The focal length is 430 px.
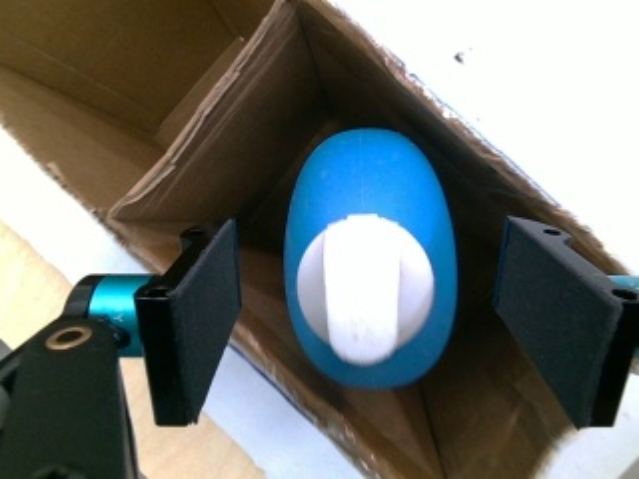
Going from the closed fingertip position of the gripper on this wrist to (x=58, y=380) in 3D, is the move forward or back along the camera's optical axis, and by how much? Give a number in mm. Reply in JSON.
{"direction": "back", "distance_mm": 54}

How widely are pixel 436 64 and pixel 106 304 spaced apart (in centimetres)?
26.4

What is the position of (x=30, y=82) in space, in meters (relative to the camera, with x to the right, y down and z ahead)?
(-0.126, -0.068, 0.190)

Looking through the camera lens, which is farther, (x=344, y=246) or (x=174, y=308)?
(x=344, y=246)

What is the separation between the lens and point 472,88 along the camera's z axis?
0.278 meters

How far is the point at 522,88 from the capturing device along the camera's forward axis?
0.900ft

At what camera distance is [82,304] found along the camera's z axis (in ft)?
0.262

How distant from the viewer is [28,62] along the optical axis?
19.0 cm

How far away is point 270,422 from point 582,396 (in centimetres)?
25.3

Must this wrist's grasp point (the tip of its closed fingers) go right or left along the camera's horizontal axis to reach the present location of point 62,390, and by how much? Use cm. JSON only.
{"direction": "left", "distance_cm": 4.7}

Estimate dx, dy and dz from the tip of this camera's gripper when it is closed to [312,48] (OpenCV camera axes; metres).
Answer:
(-0.016, -0.079, 0.051)

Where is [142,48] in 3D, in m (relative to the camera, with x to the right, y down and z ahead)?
(-0.096, -0.104, 0.235)

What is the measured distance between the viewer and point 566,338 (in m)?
0.077

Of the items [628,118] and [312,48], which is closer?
[312,48]

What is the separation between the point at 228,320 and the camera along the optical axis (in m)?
0.097

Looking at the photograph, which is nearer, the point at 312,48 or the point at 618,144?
the point at 312,48

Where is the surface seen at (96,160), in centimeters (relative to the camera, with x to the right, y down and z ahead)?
(-8.6, -3.0, 16.8)

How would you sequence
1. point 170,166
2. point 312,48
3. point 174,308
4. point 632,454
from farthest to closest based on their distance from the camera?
1. point 632,454
2. point 312,48
3. point 170,166
4. point 174,308

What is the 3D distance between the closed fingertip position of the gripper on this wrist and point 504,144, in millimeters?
206

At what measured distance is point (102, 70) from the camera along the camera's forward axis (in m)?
0.225

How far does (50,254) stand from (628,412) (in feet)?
1.312

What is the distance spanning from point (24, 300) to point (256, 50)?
293mm

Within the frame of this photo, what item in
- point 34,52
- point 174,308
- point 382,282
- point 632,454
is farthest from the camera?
point 632,454

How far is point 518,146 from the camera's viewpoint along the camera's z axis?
27.4 cm

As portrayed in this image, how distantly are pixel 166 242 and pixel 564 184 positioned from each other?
0.244m

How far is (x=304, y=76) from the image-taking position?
0.180 meters

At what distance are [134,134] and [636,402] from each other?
13.71 inches
